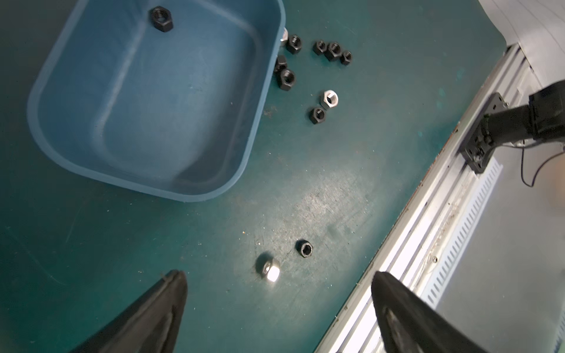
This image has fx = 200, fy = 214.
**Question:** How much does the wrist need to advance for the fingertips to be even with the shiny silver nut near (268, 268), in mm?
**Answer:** 103 mm from the fingertips.

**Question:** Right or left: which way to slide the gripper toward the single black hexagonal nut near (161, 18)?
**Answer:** Left.

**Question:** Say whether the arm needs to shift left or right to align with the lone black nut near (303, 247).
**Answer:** Easy: right.

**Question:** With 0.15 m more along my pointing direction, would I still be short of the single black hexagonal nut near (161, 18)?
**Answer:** Yes.

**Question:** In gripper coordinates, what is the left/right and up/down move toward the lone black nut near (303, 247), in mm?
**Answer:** In the gripper's frame, pointing the fingers straight at the lone black nut near (303, 247) calls for a shift of 33 mm to the right and 117 mm down.

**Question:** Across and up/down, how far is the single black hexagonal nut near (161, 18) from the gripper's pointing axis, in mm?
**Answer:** You'd move 138 mm to the left and 133 mm up.

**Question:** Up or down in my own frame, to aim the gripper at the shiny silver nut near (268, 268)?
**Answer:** For pointing at the shiny silver nut near (268, 268), the required vertical shift in the tool frame is down.

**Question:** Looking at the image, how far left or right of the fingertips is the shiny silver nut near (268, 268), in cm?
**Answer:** Close to 1.3 cm to the left.

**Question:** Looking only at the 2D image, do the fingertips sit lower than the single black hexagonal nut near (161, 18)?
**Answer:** Yes.

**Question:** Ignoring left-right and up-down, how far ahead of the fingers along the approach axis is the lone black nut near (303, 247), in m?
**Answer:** 0.130 m or so.

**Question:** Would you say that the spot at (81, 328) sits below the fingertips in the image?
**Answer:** Yes.

